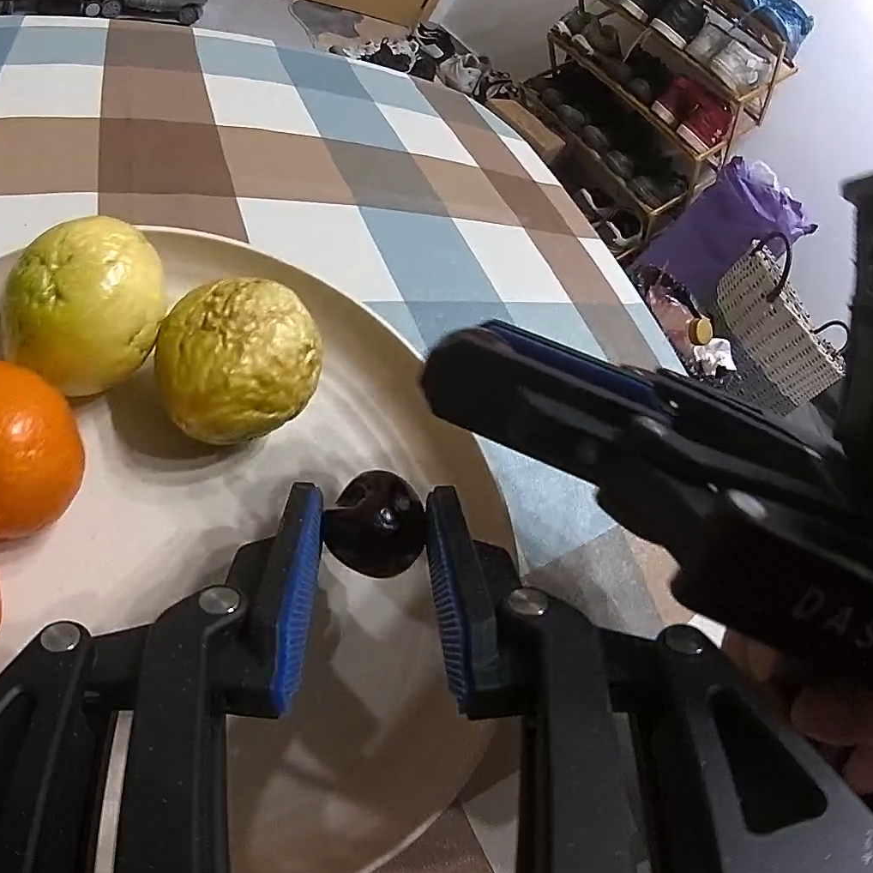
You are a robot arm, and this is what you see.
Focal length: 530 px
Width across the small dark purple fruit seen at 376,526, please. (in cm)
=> Best guess: 2.6cm.
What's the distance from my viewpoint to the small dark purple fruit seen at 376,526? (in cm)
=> Roughly 12.6cm.
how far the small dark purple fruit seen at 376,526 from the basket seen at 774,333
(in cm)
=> I get 117.8cm.
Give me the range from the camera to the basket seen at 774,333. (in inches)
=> About 35.7in from the camera.
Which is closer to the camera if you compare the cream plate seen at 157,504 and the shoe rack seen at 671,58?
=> The cream plate is nearer the lens.
